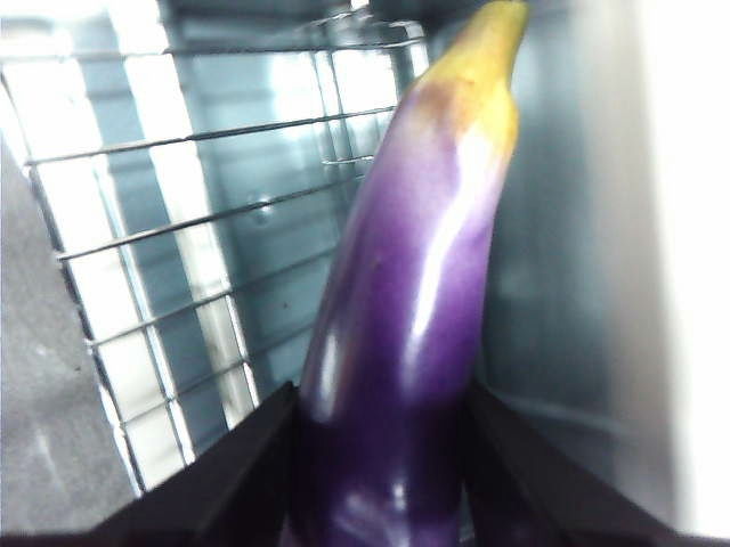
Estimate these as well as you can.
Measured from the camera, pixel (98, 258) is 20.0 centimeters away.
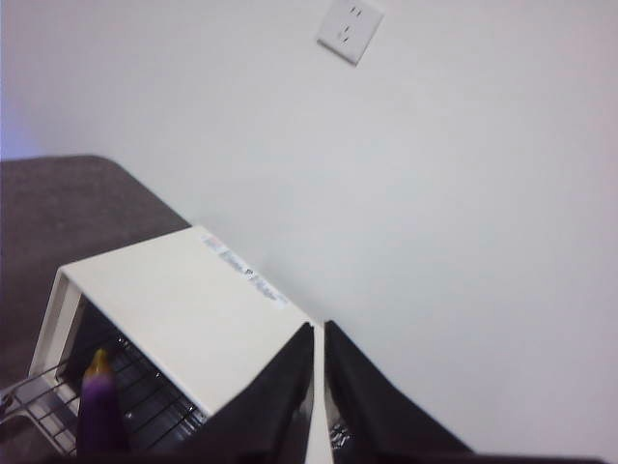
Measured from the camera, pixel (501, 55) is 62.9 centimeters away.
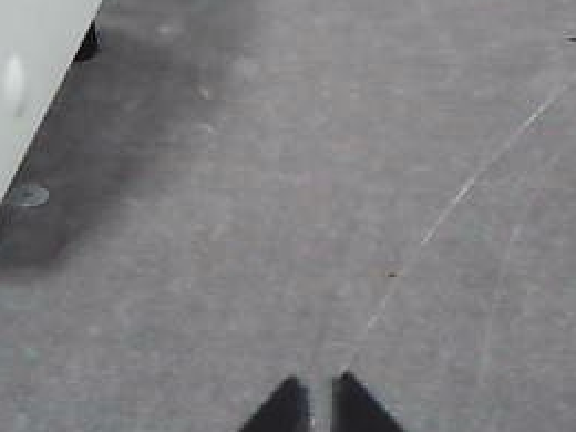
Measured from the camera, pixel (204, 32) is 46.3 centimeters away.
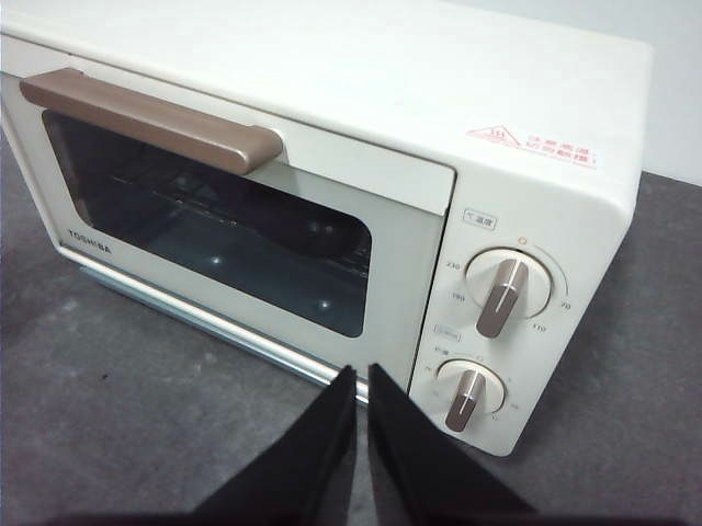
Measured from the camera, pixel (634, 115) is 22.2 centimeters away.
